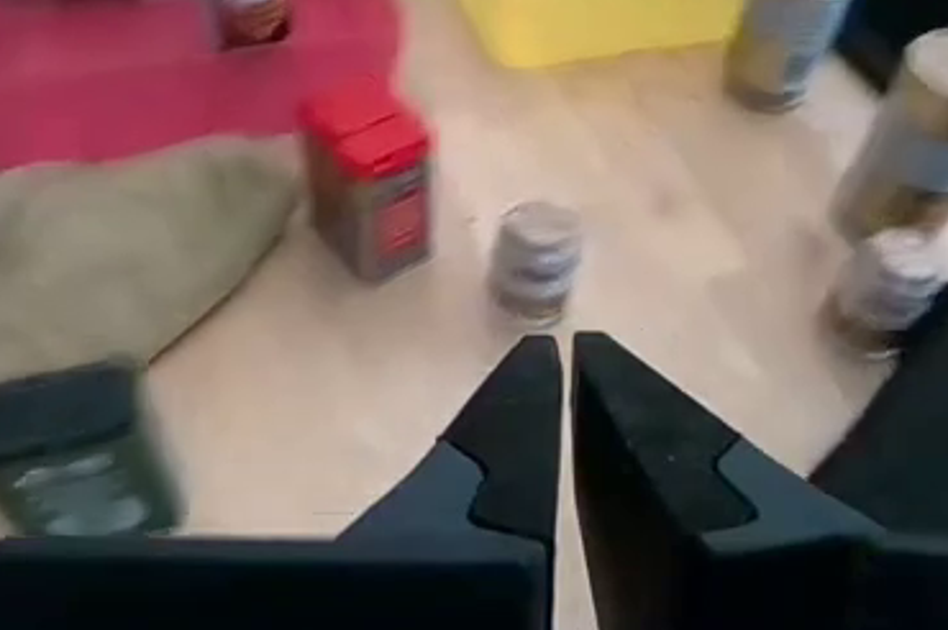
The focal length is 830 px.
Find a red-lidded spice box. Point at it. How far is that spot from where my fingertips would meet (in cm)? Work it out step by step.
Where the fingertips would meet: at (563, 363), depth ≈ 10.9 cm
Red-lidded spice box: at (365, 131), depth ≈ 38.3 cm
Ahead = object depth - fingertip depth = 38.3 - 10.9 = 27.4 cm
Right of the fingertips ≈ -6.4 cm
Down from the fingertips ≈ -6.0 cm
Distance = sqrt(ahead^2 + right^2 + down^2) = sqrt(27.4^2 + (-6.4)^2 + (-6.0)^2) = 28.8 cm
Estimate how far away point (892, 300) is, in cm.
37.9
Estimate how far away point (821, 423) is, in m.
0.38
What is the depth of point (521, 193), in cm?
47.7
